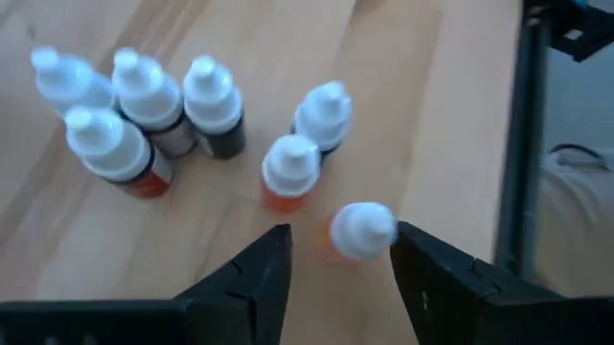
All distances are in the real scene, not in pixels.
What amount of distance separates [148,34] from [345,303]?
5.63 inches

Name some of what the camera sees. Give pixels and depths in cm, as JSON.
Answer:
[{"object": "orange food coloring bottle", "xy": [360, 233], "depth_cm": 9.3}]

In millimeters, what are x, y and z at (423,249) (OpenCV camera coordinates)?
(30, 19, 81)

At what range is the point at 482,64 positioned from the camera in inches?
6.39

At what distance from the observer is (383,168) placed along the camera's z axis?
0.446ft

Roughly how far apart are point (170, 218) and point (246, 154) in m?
0.038

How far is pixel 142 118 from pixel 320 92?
0.054 metres

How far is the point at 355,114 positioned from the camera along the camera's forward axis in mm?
142

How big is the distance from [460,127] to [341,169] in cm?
6.4

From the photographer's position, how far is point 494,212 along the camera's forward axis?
0.138m

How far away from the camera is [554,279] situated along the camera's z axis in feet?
1.240

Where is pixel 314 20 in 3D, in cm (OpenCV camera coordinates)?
(0.2, -7.8, 15.5)

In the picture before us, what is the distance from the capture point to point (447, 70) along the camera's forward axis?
158 mm

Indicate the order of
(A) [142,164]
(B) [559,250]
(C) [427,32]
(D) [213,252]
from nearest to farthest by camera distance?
(A) [142,164], (D) [213,252], (C) [427,32], (B) [559,250]

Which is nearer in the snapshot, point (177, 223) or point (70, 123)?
point (70, 123)

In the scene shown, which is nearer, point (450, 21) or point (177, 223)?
point (177, 223)

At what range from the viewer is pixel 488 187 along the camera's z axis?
0.462 ft

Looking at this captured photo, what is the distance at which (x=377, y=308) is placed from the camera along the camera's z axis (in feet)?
0.388
